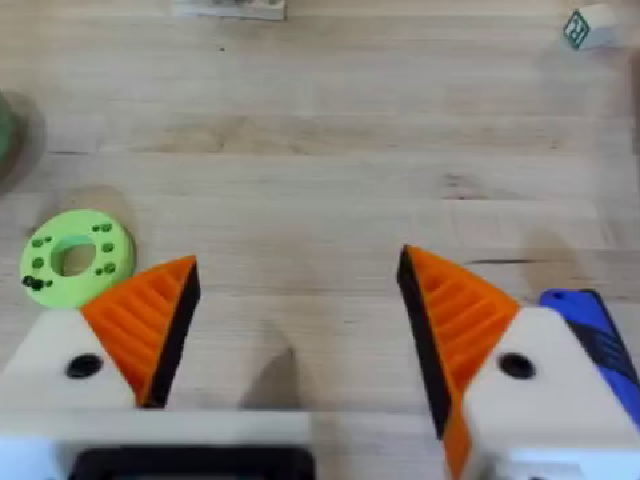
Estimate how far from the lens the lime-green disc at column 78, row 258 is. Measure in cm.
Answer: 40.5cm.
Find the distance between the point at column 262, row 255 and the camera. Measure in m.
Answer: 0.413m.
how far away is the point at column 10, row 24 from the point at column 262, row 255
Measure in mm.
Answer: 405mm.
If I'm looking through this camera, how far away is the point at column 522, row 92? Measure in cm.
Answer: 49.1cm.
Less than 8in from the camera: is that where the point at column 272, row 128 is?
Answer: No.
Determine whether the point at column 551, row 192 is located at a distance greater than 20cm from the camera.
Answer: Yes.
